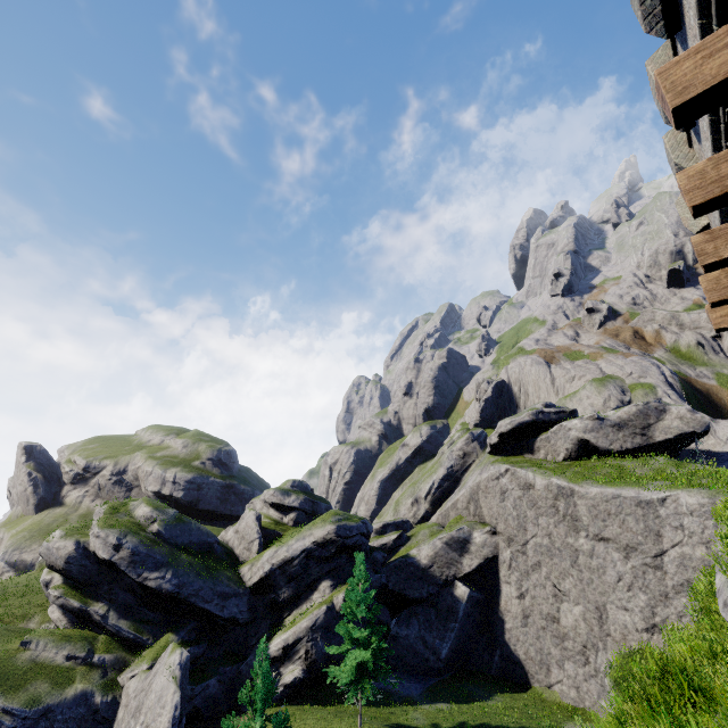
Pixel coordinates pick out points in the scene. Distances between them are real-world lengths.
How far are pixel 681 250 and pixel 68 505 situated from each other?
12605cm

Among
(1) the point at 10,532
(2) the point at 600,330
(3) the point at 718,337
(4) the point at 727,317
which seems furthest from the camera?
(2) the point at 600,330

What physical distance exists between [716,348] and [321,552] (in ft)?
223

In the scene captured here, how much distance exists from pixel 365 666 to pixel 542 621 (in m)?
16.4

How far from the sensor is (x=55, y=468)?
62.0 metres

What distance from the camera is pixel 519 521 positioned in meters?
33.4

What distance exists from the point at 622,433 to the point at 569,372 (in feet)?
85.4

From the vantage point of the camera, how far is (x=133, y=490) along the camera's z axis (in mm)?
56438

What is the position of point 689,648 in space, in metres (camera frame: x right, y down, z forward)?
(9.25, 8.09, 10.34)

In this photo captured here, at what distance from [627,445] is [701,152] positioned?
31.3 metres

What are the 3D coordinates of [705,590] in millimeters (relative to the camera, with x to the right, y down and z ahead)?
(16859, 11193, 17953)

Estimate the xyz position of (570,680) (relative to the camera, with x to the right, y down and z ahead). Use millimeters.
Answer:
(15553, 23866, 27422)

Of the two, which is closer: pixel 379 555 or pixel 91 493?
pixel 379 555

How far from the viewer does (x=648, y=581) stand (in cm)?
2383

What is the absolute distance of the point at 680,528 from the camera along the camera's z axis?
22859mm

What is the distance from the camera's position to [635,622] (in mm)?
24078

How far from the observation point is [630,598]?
80.3ft

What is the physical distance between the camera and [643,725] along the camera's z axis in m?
8.88

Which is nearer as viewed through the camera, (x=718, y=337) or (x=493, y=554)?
(x=493, y=554)

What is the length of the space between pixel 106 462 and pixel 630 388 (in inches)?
3130

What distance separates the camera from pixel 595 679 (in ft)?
85.5

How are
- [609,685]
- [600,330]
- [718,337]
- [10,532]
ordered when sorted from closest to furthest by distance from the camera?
[609,685]
[10,532]
[718,337]
[600,330]

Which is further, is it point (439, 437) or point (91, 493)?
point (439, 437)
